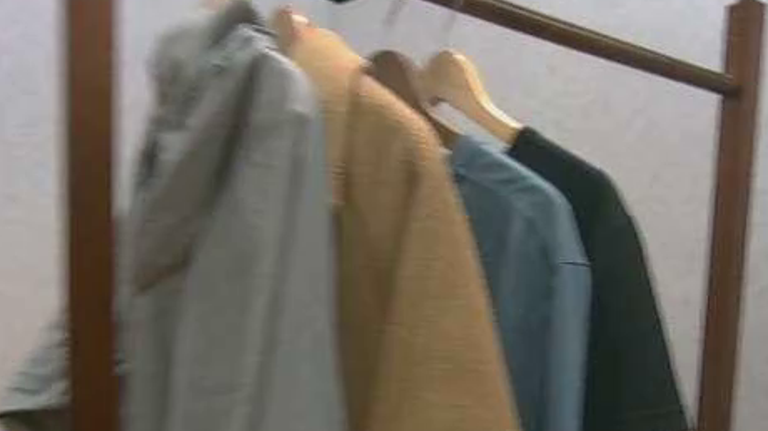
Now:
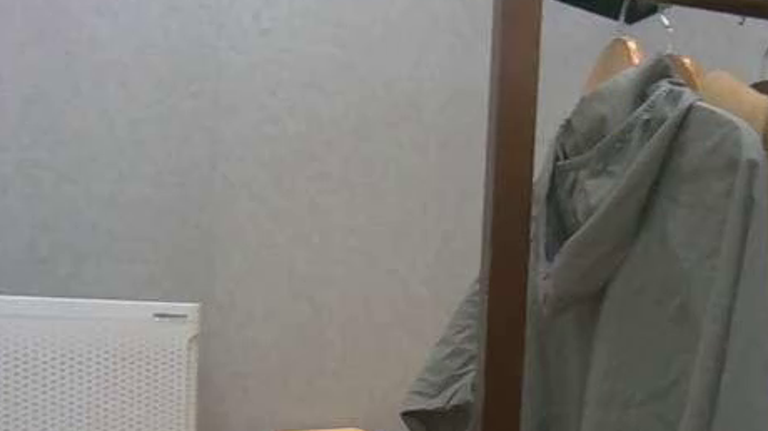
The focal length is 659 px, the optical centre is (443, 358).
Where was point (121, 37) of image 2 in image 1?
out of view
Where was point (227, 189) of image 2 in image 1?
out of view
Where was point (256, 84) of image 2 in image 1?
out of view
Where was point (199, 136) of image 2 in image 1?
out of view
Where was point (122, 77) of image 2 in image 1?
out of view
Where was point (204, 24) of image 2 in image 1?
out of view
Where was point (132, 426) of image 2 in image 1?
out of view
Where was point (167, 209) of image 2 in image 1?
out of view
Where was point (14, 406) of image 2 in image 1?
out of view
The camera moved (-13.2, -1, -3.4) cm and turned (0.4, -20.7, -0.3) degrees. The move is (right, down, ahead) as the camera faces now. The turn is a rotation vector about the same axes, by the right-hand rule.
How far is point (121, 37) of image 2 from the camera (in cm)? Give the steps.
Match in image 1: out of view, so can't triangulate
Estimated depth: about 172.2 cm
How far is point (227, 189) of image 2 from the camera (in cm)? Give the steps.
Match in image 1: out of view, so can't triangulate
Estimated depth: about 190.2 cm
